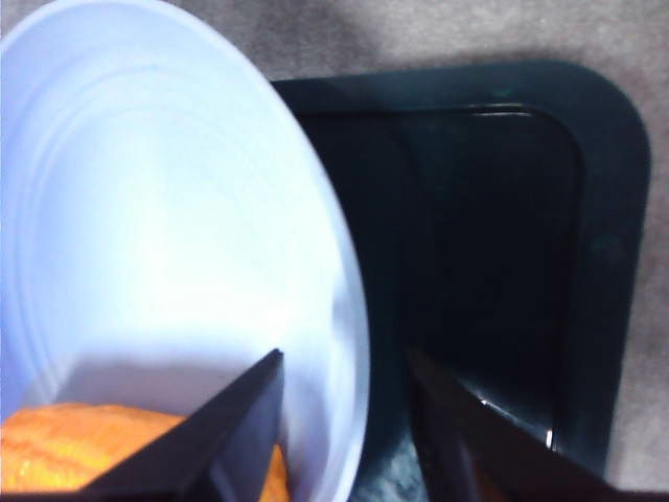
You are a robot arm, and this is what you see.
1. Which is farther out, the flat black tray @ x=491, y=209 or the orange-yellow corn @ x=73, y=445?
A) the flat black tray
B) the orange-yellow corn
B
2. Which is farther out, the light blue plate @ x=158, y=209 or the point at x=654, y=222?
A) the light blue plate @ x=158, y=209
B) the point at x=654, y=222
A
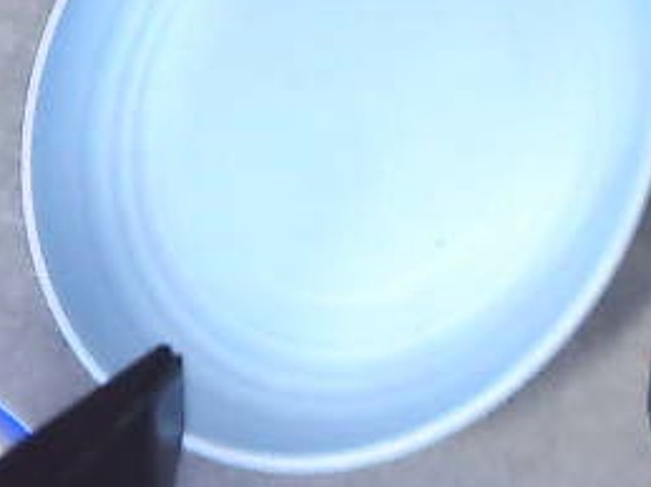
3. Which is farther out, the point at x=418, y=395 or the empty plate @ x=345, y=111?
A) the point at x=418, y=395
B) the empty plate @ x=345, y=111
B
4. Which is farther out, the point at x=531, y=292 or the point at x=91, y=247?
A) the point at x=531, y=292
B) the point at x=91, y=247
B
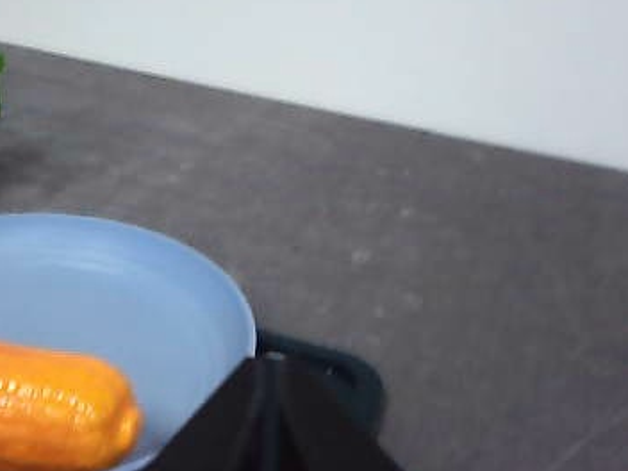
5. Which is farther out, the light blue plate @ x=57, y=279 or the point at x=282, y=430?
A) the point at x=282, y=430
B) the light blue plate @ x=57, y=279
B
6. Which is farther out, the point at x=190, y=325 or the point at x=461, y=165?
A) the point at x=461, y=165
B) the point at x=190, y=325
A
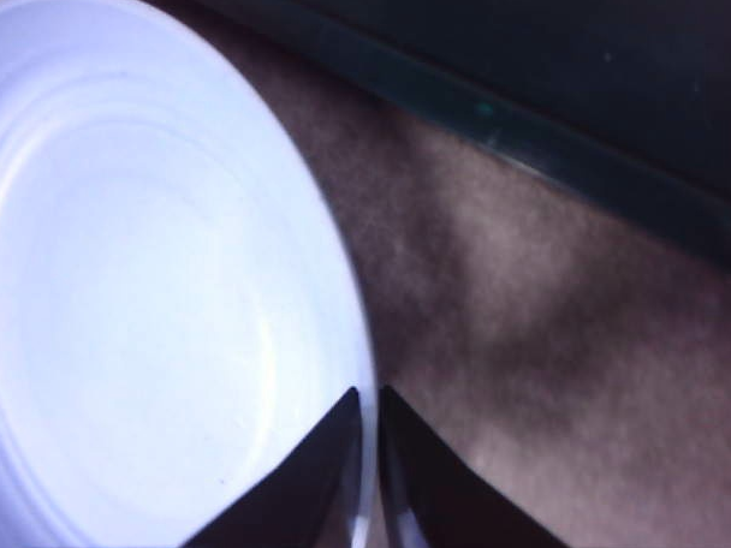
7. Which is farther out, the point at x=622, y=219 or the point at x=88, y=58?
A) the point at x=88, y=58
B) the point at x=622, y=219
A
8. Which is farther out, the flat black tray @ x=551, y=94 or the light blue plate @ x=131, y=287?
A) the flat black tray
B) the light blue plate
B
